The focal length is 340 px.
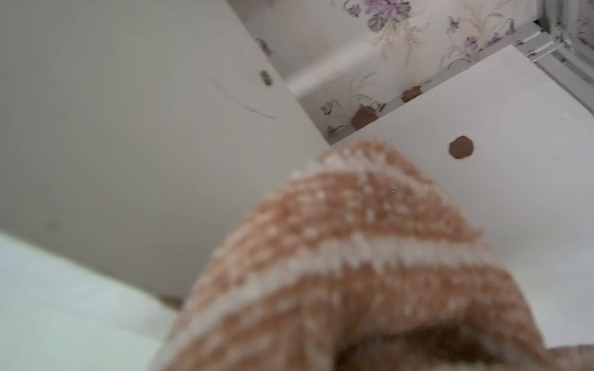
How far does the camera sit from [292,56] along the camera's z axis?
0.461m

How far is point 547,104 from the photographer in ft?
1.109

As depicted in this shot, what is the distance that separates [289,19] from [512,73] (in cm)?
29.1

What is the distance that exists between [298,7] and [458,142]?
0.811 ft

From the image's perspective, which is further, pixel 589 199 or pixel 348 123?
pixel 348 123

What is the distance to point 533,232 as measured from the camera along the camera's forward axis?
28.7cm

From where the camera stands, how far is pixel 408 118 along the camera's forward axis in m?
0.443

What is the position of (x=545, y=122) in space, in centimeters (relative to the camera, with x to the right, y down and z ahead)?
(27.7, -6.5, 33.0)

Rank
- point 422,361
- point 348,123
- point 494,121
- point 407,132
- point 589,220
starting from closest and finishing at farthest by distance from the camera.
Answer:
point 422,361, point 589,220, point 494,121, point 407,132, point 348,123

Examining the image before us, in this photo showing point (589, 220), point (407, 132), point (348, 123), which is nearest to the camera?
point (589, 220)

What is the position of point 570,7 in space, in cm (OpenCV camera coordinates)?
(37.2, -22.7, 38.7)

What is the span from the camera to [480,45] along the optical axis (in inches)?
18.11

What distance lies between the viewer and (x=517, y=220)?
0.985ft

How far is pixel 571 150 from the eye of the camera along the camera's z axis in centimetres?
30.0

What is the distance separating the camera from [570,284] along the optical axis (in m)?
0.251

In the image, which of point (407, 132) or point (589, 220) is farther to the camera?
point (407, 132)

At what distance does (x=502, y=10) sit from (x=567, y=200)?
11.49 inches

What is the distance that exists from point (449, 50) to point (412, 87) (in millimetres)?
75

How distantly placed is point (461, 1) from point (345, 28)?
163 mm

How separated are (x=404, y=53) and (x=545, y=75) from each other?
18.8cm

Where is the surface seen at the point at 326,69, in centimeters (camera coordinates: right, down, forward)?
(4.4, -15.1, 47.4)

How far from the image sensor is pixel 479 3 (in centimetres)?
41.9

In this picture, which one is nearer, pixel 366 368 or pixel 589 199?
pixel 366 368
